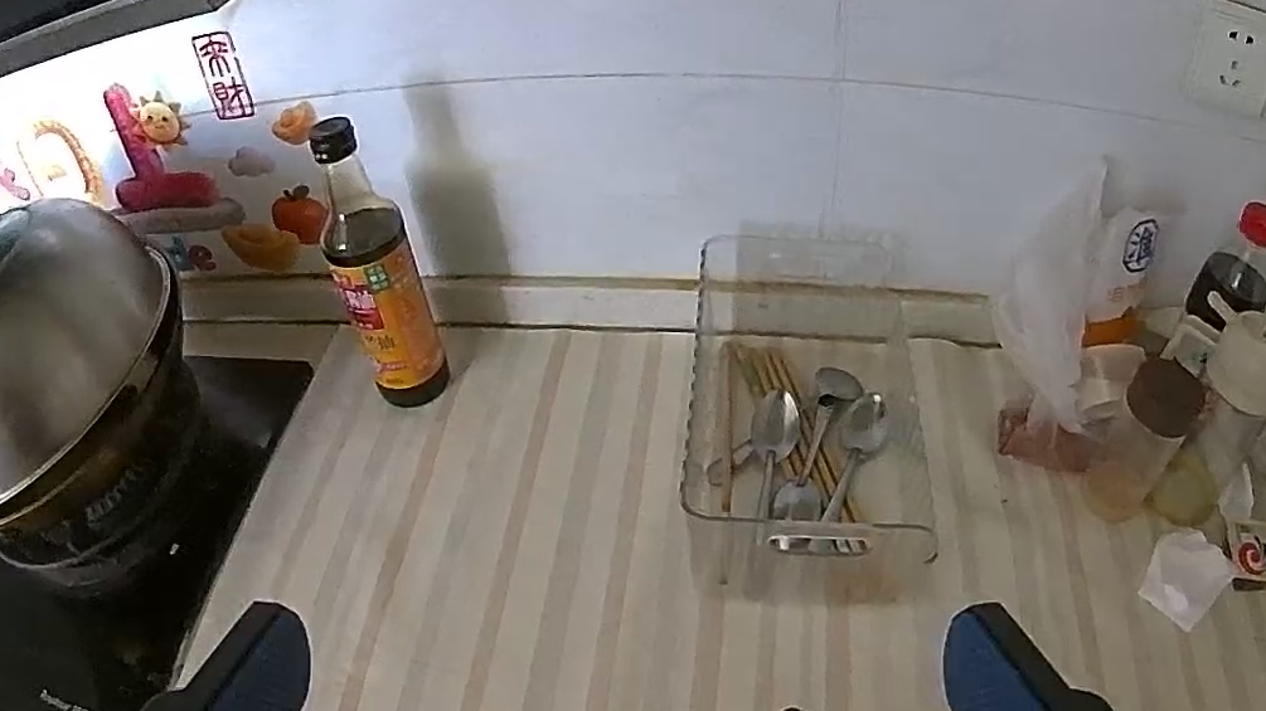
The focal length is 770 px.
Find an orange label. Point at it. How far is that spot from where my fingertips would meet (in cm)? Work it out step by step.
Where the fingertips would meet: pixel (613, 580), depth ≈ 13.1 cm
Orange label: pixel (379, 285), depth ≈ 52.2 cm
Ahead = object depth − fingertip depth = 52.2 − 13.1 = 39.1 cm
Right of the fingertips ≈ -16.5 cm
Down from the fingertips ≈ -10.1 cm
Distance = √(ahead² + right² + down²) = √(39.1² + (-16.5)² + (-10.1)²) = 43.6 cm
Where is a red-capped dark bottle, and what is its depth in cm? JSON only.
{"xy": [1238, 269], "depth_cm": 40.0}
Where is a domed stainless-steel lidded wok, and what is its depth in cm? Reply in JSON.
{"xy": [23, 370], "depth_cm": 39.6}
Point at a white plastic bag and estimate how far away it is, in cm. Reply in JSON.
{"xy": [1077, 285], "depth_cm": 45.7}
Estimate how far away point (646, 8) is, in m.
0.45
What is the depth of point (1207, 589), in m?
0.41
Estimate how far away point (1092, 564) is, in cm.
45.5
